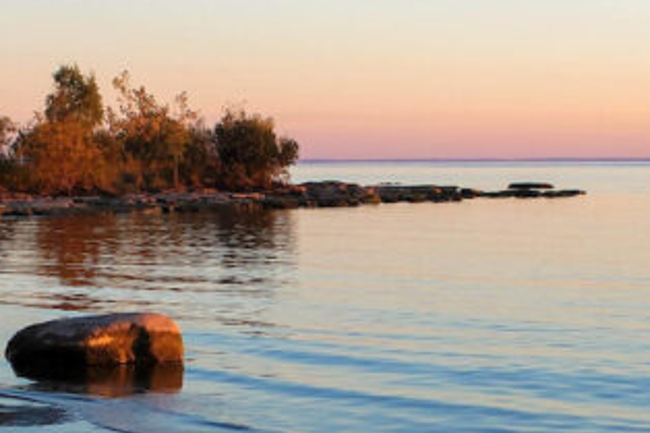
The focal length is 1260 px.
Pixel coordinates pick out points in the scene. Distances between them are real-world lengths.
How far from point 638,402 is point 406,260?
79.7 feet

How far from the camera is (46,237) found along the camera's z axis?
4759 centimetres

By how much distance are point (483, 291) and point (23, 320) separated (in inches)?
457

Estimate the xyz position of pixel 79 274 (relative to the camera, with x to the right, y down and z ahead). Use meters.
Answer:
(-6.31, 1.49, 32.10)

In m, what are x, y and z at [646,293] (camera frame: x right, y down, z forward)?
(7.30, 1.77, 29.30)

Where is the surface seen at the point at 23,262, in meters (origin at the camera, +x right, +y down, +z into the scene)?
(-8.63, 1.30, 35.64)

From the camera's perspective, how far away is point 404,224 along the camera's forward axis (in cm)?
6157

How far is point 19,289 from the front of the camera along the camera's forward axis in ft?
92.1

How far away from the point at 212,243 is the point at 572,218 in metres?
27.3

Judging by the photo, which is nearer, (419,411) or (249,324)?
(419,411)

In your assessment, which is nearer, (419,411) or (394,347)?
(419,411)

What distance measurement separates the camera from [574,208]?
80.5 meters

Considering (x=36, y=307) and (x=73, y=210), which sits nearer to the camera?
(x=36, y=307)

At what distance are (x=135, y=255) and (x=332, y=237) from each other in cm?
1444

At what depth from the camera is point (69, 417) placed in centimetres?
1311

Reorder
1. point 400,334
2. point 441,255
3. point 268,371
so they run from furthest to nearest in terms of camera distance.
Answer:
1. point 441,255
2. point 400,334
3. point 268,371

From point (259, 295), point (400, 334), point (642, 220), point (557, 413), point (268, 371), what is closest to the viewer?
point (557, 413)

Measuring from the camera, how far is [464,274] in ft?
112

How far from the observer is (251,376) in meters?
16.6

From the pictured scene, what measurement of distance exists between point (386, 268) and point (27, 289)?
1172cm

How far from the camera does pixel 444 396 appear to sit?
607 inches

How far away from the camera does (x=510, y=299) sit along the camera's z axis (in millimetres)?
27577

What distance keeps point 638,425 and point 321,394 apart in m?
3.77
